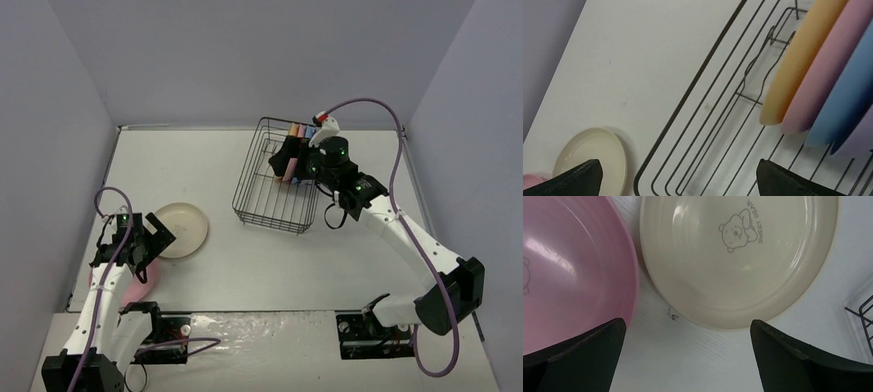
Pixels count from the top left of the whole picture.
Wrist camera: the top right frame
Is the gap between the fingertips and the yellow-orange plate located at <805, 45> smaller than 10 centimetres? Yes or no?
No
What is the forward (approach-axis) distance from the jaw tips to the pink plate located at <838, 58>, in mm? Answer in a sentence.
The forward distance from the fingertips along the gripper's axis to the pink plate located at <838, 58> is 101 millimetres.
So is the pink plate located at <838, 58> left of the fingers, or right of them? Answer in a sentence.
The side of the gripper that the pink plate located at <838, 58> is on is the right.
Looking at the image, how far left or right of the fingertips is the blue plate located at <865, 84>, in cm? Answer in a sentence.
Centering the tool tip on the blue plate located at <865, 84> calls for a sideways translation of 14.9 centimetres to the right.
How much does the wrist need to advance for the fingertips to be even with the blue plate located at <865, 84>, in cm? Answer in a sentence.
Looking down the gripper's axis, the fingertips are behind the blue plate located at <865, 84> by 8.0 centimetres.
